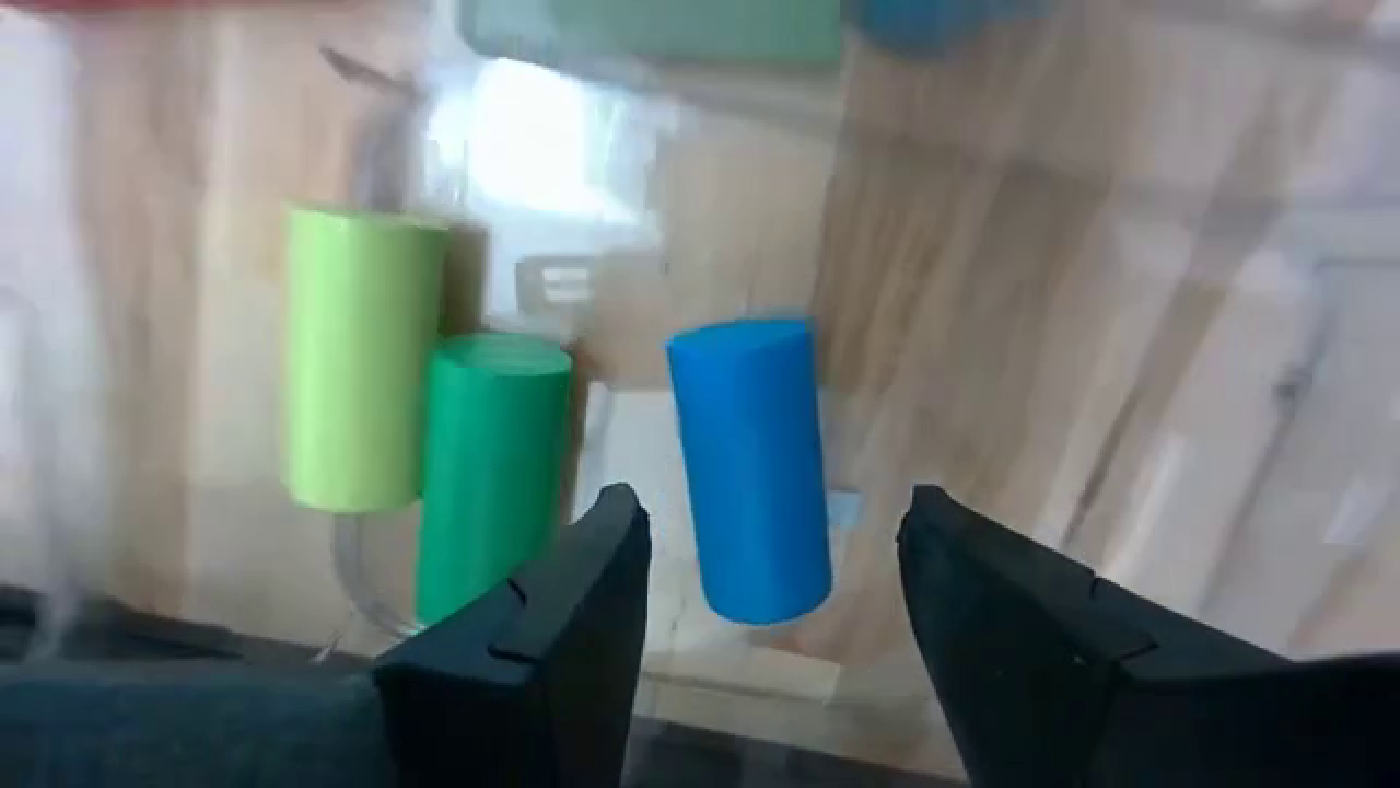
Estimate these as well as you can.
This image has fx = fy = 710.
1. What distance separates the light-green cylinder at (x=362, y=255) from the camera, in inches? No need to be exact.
about 5 inches
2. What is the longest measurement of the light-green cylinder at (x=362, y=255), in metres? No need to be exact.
about 0.06 metres
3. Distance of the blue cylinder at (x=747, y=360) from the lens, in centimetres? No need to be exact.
about 13 centimetres
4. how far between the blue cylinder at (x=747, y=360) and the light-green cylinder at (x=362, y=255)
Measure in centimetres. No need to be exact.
about 7 centimetres
